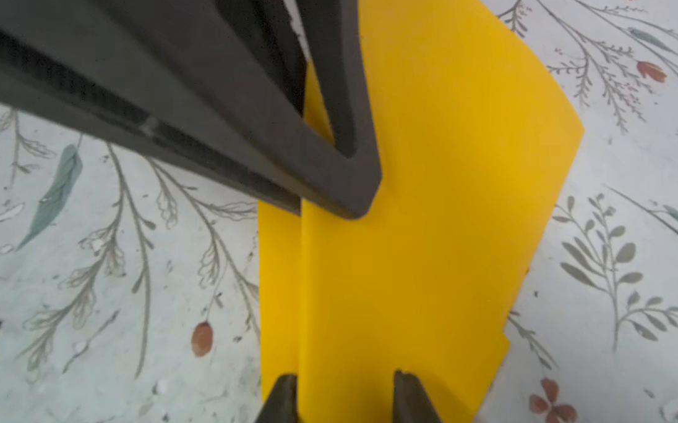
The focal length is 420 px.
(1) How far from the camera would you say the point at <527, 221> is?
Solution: 142 millimeters.
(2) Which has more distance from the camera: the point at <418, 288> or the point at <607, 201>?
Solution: The point at <607, 201>.
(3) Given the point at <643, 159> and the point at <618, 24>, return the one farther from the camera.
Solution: The point at <618, 24>.
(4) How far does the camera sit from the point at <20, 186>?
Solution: 129 millimeters.
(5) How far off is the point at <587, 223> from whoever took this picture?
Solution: 150 millimeters.
